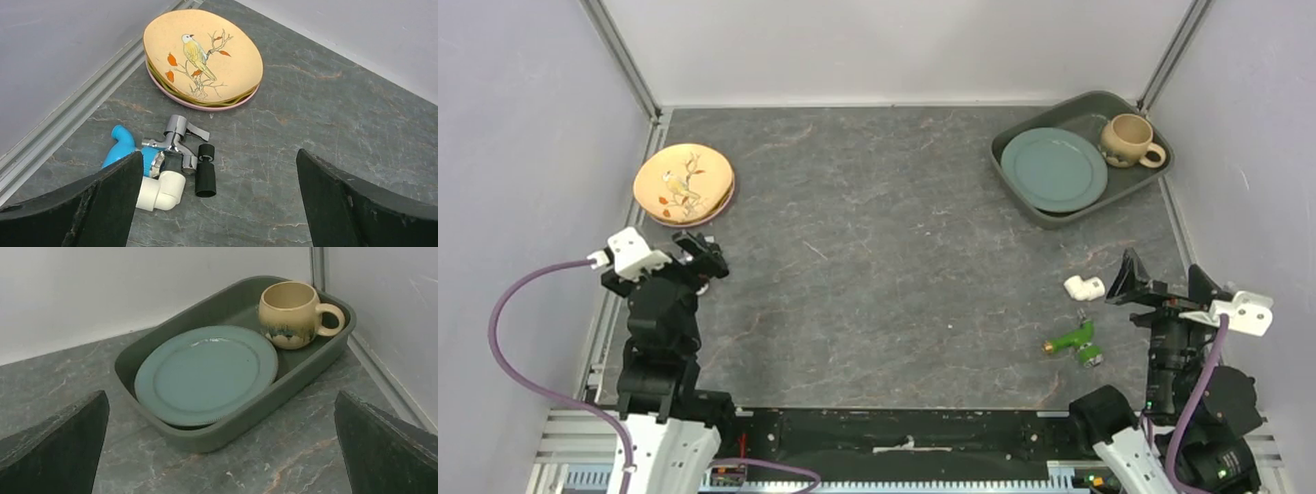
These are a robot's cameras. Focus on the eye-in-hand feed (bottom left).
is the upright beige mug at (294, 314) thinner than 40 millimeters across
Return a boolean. false
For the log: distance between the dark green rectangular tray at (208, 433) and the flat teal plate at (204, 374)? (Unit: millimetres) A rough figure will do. 153 millimeters
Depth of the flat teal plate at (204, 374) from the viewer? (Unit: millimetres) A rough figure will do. 614 millimeters
